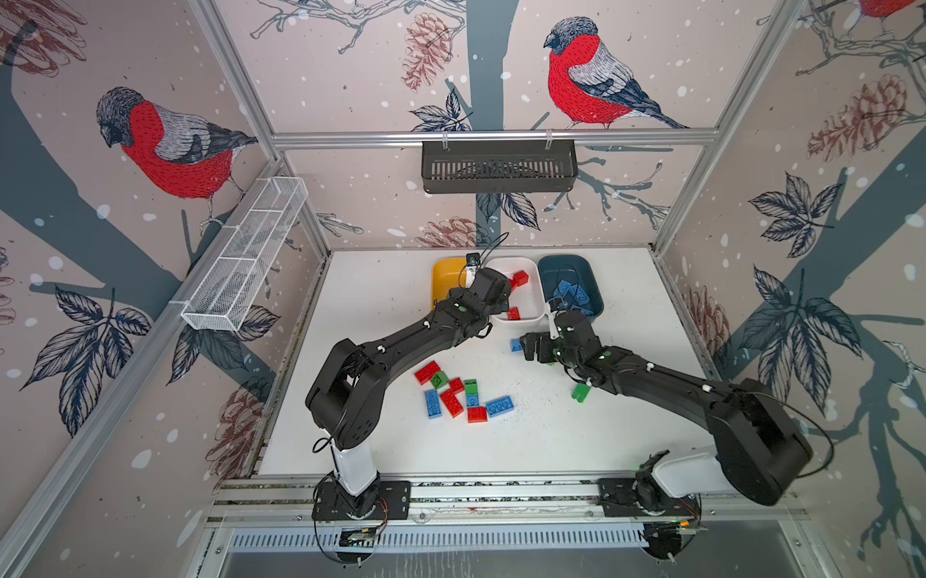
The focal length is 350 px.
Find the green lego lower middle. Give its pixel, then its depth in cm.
(470, 384), 89.7 cm
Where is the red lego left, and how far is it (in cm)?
(424, 375), 91.2 cm
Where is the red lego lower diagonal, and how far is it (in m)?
(449, 399), 0.870 m
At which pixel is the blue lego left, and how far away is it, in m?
(433, 405), 0.870 m
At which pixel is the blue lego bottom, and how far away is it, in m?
(502, 405), 0.861 m
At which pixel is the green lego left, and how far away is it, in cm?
(440, 379), 89.8 cm
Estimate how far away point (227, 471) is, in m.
0.793
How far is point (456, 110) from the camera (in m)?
0.927
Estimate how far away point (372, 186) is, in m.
1.095
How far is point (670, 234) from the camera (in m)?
1.203
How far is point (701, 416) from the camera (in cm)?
47.7
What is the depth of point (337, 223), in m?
1.196
